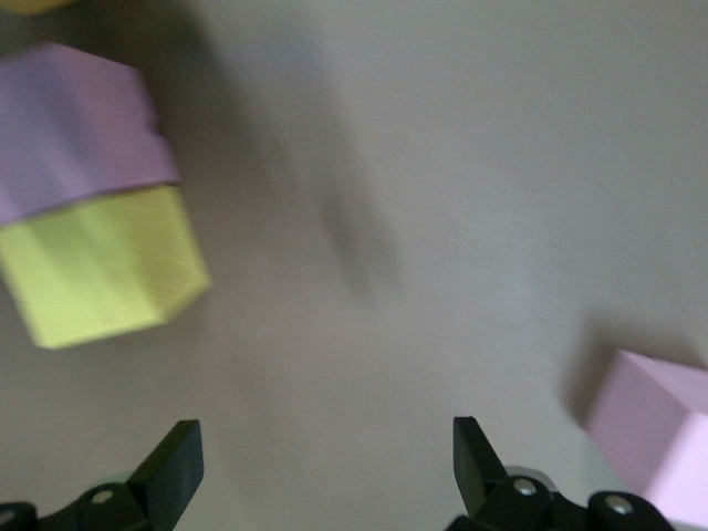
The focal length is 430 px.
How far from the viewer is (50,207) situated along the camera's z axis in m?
0.185

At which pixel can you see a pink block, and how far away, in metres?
[655, 435], 0.213 metres

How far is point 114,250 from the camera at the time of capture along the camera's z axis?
7.45 inches

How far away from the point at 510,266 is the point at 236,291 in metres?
0.159

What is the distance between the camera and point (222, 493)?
0.955 ft

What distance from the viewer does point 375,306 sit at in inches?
9.91

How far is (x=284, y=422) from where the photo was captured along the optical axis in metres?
0.275

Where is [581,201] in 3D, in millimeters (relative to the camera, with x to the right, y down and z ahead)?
(122, -36, 231)

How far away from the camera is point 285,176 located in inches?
9.18

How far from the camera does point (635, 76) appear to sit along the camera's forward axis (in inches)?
8.42

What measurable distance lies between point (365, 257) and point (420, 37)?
0.384ft

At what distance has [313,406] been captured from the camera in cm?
27.1

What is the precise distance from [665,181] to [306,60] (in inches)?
7.88

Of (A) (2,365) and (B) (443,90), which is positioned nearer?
(B) (443,90)

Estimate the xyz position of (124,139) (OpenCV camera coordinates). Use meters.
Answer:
(-0.109, -0.060, 0.200)

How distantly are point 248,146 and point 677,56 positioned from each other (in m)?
0.222

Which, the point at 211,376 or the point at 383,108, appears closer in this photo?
the point at 383,108

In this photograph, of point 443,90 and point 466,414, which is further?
point 466,414
